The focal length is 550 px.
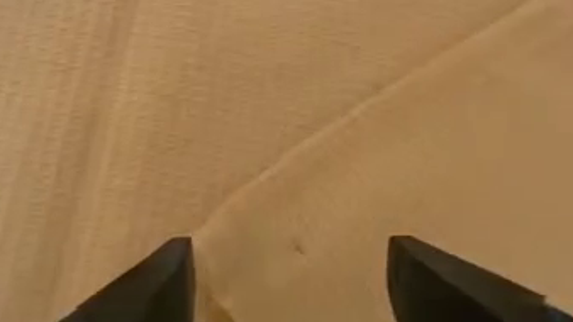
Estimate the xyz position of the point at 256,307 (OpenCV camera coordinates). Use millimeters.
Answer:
(-8, 39, 144)

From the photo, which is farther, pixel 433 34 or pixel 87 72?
pixel 433 34

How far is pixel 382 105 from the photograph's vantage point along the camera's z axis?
16.7 centimetres

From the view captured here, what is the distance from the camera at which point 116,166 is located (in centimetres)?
14.3

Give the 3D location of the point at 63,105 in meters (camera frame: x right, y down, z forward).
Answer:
(-0.060, -0.015, 0.143)

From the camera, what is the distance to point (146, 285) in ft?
0.26

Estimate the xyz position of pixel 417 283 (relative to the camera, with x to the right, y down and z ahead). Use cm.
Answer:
(2.1, 2.0, 9.2)

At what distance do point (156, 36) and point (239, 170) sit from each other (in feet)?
0.15

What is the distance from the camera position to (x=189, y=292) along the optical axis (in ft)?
0.32

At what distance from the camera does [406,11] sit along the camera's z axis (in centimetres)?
17.7

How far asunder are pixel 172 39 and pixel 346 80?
0.172 ft

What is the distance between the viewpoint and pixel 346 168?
160mm

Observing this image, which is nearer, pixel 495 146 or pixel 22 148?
pixel 22 148

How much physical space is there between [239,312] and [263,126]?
0.169 ft

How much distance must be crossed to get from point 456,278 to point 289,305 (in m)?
0.07

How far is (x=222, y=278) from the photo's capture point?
0.14 meters

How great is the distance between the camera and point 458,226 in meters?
0.17

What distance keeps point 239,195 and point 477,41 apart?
0.09m

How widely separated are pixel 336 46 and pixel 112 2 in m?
0.07

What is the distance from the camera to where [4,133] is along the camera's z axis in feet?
0.45

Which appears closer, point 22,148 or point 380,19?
point 22,148
